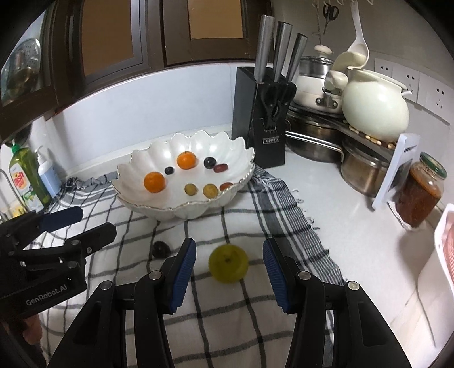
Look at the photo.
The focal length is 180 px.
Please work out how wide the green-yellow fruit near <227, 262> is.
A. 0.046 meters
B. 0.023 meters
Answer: A.
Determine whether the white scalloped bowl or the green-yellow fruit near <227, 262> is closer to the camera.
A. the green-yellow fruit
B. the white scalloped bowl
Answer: A.
